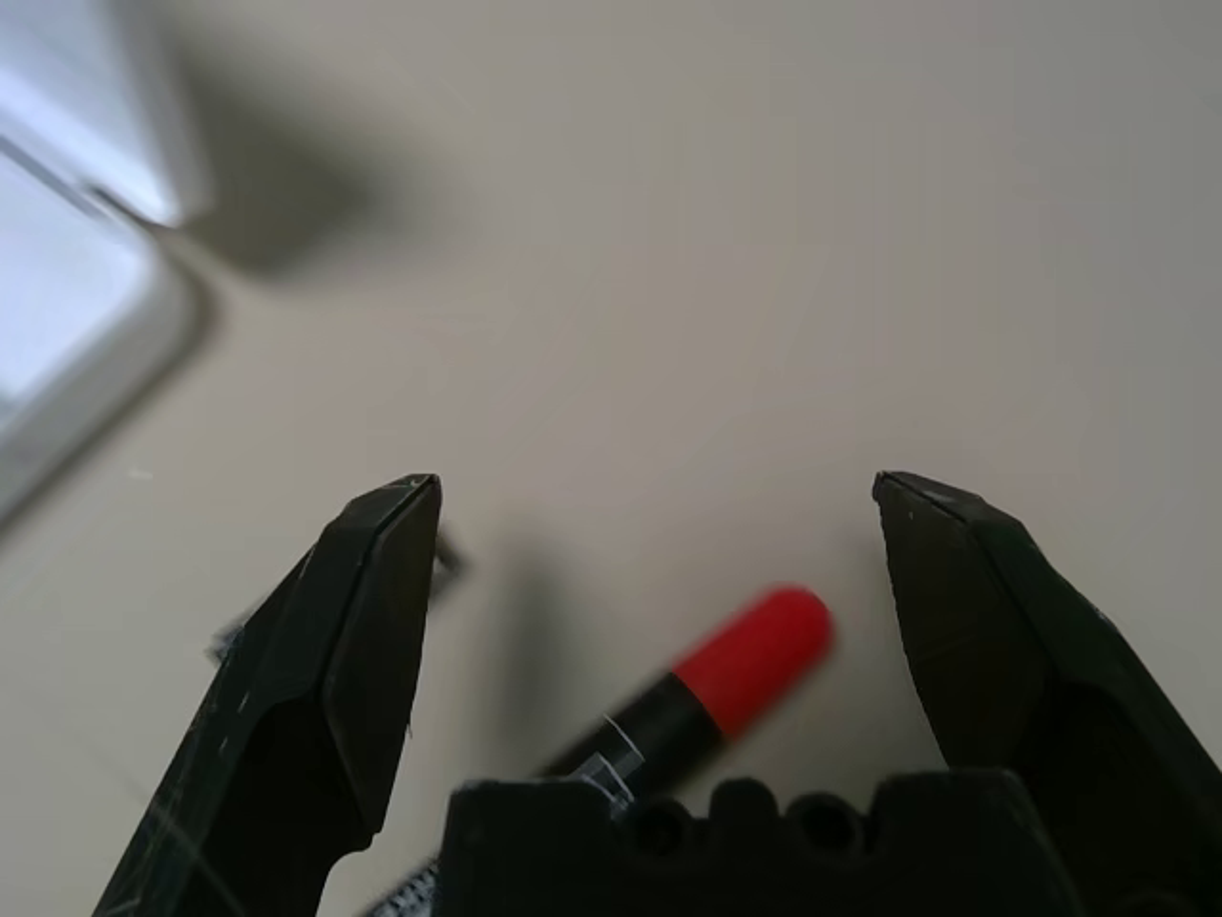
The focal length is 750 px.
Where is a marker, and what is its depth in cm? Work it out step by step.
Location: (728, 682)
Endpoints: (668, 672), (724, 745)
Size in pixels = sqrt((724 - 668)^2 + (745 - 672)^2) = 92 px
True size ≈ 1.5 cm
Distance from the camera = focal length * true size / size in pixels = 750 * 1.5 / 92 = 12.2 cm
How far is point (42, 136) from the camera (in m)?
0.16
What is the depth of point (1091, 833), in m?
0.07
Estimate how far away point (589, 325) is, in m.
0.17
